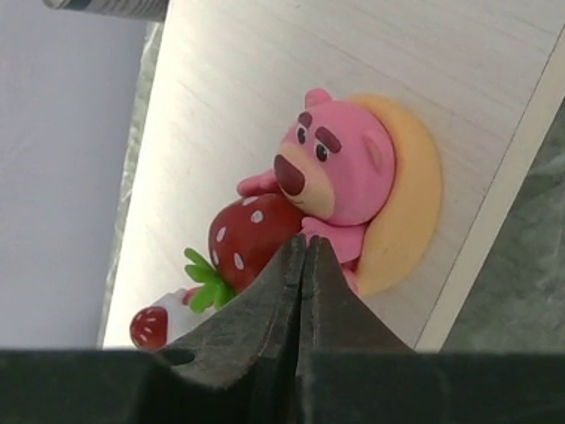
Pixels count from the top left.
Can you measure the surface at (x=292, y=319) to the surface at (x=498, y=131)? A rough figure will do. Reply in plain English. About 85 millimetres, straight-line.
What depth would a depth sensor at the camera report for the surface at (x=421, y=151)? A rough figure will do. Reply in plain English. It's about 158 millimetres away.
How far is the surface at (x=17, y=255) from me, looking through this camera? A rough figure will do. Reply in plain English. I'd say 530 millimetres.
